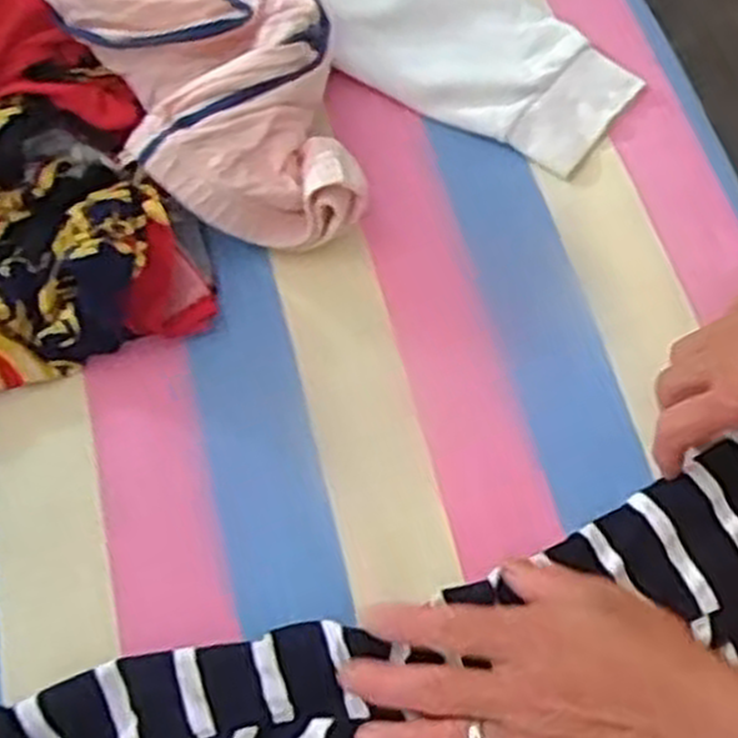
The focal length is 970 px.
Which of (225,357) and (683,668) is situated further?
(225,357)

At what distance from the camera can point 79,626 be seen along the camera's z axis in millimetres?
464

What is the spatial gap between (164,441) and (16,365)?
0.280 feet

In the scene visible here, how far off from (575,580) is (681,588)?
0.246ft

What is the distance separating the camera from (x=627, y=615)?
0.392 meters

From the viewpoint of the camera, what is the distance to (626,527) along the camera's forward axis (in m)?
0.483

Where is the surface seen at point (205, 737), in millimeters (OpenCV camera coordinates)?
(-71, 161, 433)

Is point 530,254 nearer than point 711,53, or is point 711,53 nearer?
point 530,254

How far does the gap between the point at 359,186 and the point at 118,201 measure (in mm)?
126

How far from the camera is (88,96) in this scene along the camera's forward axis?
56.4cm

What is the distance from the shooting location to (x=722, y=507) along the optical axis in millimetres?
475

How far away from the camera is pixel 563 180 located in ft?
1.878

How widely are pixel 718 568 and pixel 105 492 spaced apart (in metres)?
0.306

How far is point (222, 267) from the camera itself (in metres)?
0.535

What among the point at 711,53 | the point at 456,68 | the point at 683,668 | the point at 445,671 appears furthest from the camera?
the point at 711,53

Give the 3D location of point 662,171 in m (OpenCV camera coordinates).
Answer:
(0.183, -0.123, 0.593)

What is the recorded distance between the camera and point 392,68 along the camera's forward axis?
1.939 feet

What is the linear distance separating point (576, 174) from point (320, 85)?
0.160 metres

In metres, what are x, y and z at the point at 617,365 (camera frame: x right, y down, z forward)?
(0.140, -0.002, 0.538)

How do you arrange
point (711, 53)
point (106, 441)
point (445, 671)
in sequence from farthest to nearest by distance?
1. point (711, 53)
2. point (106, 441)
3. point (445, 671)

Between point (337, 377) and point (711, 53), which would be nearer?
point (337, 377)

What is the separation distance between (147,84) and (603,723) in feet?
1.329

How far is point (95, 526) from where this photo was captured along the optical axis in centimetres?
49.4
